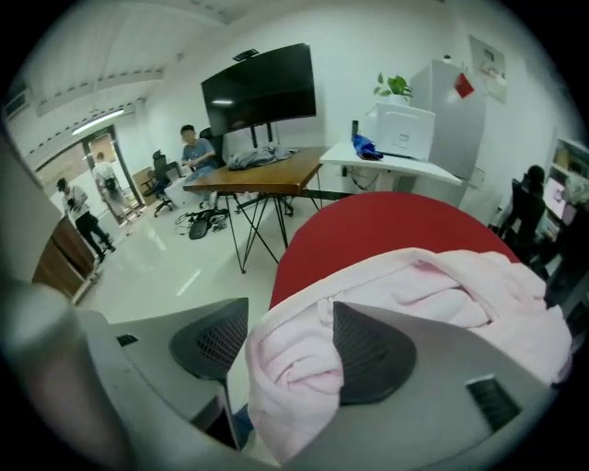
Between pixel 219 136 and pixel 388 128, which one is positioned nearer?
pixel 388 128

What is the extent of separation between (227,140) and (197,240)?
147.3 centimetres

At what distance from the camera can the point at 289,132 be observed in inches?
55.51

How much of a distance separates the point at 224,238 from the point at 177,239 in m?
0.792

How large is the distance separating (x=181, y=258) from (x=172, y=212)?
157.0 centimetres

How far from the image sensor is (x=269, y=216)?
1637mm

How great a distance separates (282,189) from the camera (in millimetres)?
380

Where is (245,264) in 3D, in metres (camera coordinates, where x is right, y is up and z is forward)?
(-0.416, -0.261, 1.160)

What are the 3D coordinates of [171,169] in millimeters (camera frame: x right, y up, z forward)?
(-2637, 1408, 2287)

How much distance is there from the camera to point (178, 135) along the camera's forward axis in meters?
1.855

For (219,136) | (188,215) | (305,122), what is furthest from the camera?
(188,215)

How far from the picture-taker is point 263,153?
24.44 inches

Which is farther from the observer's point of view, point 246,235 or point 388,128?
point 246,235

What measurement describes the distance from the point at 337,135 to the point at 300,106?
0.548 metres

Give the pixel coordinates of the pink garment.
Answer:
[294,368]

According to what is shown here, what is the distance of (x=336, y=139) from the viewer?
4.298 ft

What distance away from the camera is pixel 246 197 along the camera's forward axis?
1.978 meters

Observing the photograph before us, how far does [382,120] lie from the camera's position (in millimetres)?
454
